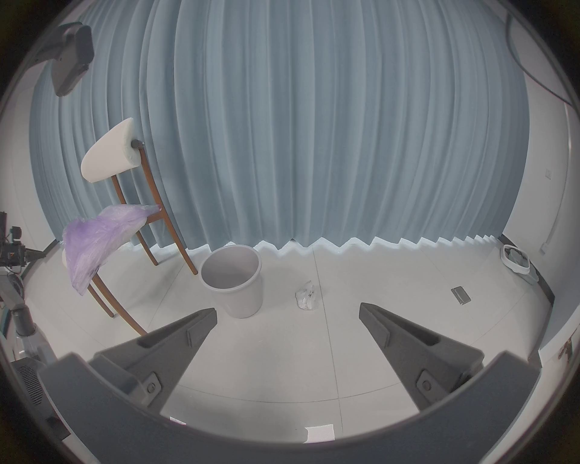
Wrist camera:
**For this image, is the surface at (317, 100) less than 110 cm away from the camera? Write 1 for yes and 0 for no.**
1

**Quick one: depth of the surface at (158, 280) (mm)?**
717 mm

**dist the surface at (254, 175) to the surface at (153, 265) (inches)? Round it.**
35 in

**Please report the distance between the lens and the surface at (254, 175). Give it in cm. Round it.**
75 cm

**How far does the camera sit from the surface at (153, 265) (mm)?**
811 mm

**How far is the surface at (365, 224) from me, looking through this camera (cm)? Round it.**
88 cm

